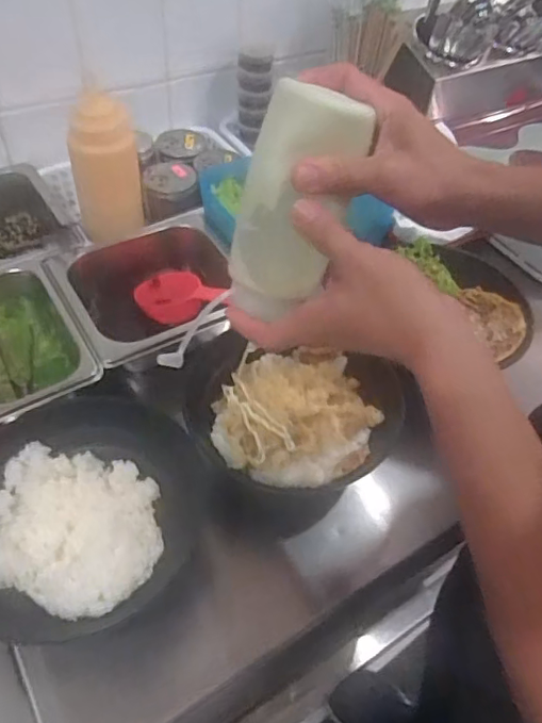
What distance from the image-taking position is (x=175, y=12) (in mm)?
725

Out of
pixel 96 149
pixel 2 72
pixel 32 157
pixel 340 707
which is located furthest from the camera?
pixel 340 707

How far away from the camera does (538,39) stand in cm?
83.8

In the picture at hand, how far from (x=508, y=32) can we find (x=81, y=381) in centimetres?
74.2

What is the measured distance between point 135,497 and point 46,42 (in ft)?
1.686

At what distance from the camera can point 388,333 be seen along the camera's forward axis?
35.5 cm

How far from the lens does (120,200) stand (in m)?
0.623

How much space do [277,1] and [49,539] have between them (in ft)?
2.385

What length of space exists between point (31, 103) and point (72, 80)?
0.182 feet

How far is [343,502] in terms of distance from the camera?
52.9 cm

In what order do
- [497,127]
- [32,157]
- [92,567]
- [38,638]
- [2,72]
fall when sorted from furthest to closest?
[497,127], [32,157], [2,72], [92,567], [38,638]

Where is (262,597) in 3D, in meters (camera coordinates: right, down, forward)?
(-0.006, 0.186, 0.486)

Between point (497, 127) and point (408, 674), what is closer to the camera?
point (497, 127)

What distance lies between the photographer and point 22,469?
18.80 inches

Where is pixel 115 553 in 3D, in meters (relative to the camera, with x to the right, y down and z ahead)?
(-0.110, 0.136, 0.443)

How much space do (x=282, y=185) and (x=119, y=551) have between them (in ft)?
0.922

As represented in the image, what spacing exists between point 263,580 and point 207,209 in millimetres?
384

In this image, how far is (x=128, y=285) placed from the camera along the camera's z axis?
2.129 feet

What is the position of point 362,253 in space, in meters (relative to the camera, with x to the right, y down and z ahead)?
(0.056, -0.065, 0.358)

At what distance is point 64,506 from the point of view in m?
0.477

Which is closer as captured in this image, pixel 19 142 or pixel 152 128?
pixel 19 142

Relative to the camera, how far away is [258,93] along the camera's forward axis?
2.510 feet

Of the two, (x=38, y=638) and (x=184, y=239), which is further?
(x=184, y=239)
